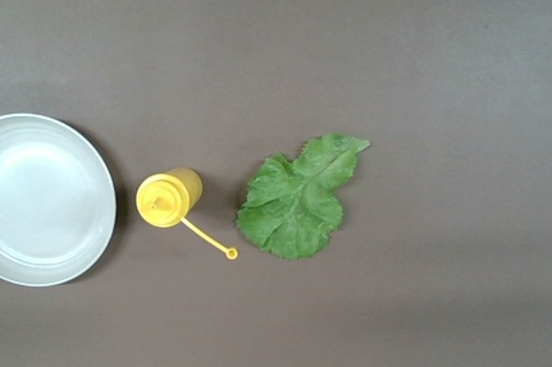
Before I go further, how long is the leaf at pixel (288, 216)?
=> 0.146m.
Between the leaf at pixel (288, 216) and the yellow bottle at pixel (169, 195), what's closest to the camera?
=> The yellow bottle.
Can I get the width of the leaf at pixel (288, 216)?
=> 0.103m.
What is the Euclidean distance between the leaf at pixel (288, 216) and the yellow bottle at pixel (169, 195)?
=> 0.188m.
